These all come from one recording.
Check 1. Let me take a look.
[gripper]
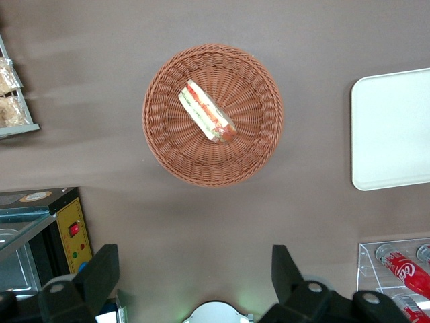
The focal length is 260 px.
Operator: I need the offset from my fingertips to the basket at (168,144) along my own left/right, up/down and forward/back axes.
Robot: Left by 3.7 inches, up by 1.1 inches and forward by 17.2 inches.
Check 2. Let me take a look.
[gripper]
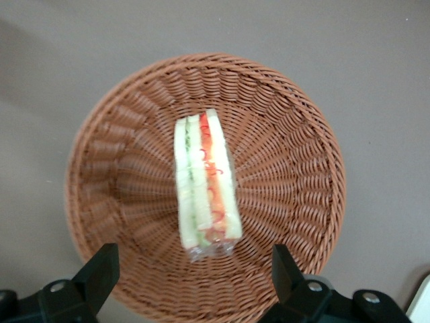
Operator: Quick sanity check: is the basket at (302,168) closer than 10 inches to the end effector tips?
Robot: Yes.
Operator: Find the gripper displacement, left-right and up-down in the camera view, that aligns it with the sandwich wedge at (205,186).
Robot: Right by 0.1 inches and up by 1.0 inches.
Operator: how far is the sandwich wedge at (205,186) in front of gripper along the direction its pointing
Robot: 2.3 inches.
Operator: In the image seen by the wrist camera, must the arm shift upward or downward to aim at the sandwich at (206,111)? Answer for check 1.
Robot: Up.
